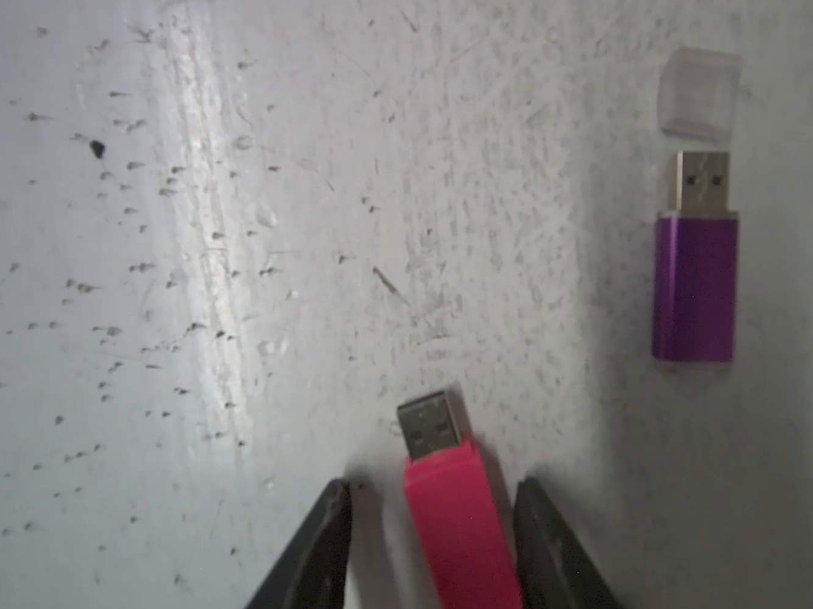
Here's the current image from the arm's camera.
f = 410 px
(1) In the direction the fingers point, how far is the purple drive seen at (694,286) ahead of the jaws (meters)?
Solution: Approx. 0.019 m.
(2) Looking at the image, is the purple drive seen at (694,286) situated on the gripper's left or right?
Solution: Right, as far as I can tell.
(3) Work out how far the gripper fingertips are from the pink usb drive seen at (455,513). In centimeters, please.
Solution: It's 0.6 cm.
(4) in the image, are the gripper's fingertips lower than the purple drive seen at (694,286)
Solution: Yes.
